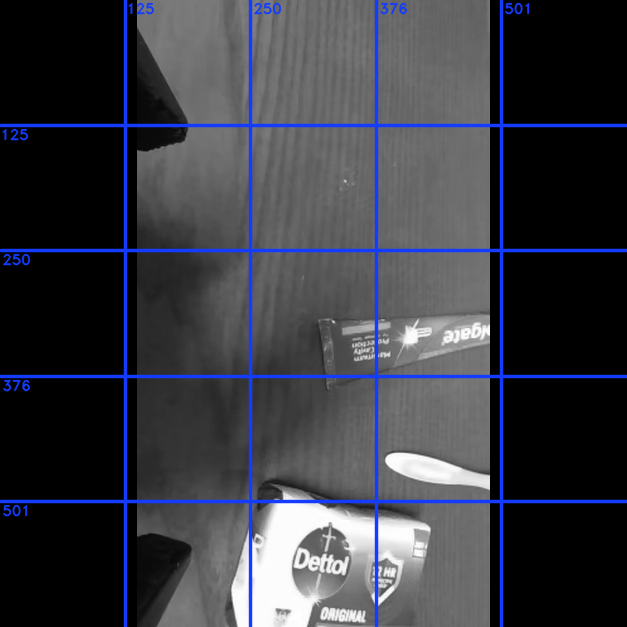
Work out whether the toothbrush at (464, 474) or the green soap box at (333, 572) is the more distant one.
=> Looks like the toothbrush.
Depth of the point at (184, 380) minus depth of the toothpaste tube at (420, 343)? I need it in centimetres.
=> Around -4.3 centimetres, I think.
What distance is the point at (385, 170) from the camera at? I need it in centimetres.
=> Close to 24.0 centimetres.
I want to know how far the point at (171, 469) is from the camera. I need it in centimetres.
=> About 16.6 centimetres from the camera.
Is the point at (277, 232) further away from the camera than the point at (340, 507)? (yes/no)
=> yes
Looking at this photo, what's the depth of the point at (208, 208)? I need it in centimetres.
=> The point at (208, 208) sits about 18.7 centimetres away.
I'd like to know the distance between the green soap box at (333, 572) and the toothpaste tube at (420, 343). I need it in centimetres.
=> Best guess: 11.5 centimetres.
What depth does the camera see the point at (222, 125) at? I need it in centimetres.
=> The point at (222, 125) sits about 19.5 centimetres away.
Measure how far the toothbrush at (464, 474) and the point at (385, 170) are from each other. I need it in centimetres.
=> Straight line: 18.2 centimetres.
